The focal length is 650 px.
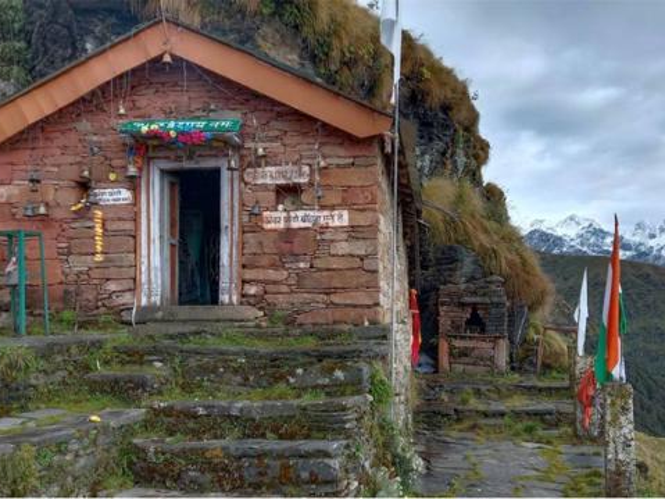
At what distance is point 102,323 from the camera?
7960mm

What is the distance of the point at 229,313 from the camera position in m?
7.70

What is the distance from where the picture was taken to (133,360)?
22.6 ft

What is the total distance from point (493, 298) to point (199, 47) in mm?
10375

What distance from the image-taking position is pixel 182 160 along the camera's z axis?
822 cm

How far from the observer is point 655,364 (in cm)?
6403

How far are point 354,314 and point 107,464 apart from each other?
3199mm

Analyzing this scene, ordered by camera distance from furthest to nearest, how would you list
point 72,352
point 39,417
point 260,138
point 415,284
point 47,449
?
1. point 415,284
2. point 260,138
3. point 72,352
4. point 39,417
5. point 47,449

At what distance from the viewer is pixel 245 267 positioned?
784 cm

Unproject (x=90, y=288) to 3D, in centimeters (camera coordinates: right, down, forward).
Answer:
(-295, 48, 812)

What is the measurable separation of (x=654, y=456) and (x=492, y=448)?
12.5 ft

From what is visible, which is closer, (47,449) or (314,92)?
(47,449)

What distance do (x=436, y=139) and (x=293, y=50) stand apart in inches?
297

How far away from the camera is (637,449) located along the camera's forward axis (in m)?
10.8

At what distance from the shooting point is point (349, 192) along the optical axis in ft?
24.9

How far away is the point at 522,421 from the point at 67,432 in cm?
886

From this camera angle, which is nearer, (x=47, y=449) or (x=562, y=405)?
(x=47, y=449)

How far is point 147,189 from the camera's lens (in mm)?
8193

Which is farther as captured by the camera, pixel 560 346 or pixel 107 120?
pixel 560 346

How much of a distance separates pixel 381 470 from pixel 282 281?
8.70ft

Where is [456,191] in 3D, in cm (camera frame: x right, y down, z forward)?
(343, -162, 1806)

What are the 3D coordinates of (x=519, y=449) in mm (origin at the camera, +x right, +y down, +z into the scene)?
(2821, 3008, 9745)

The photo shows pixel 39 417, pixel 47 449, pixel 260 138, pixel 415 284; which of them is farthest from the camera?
pixel 415 284
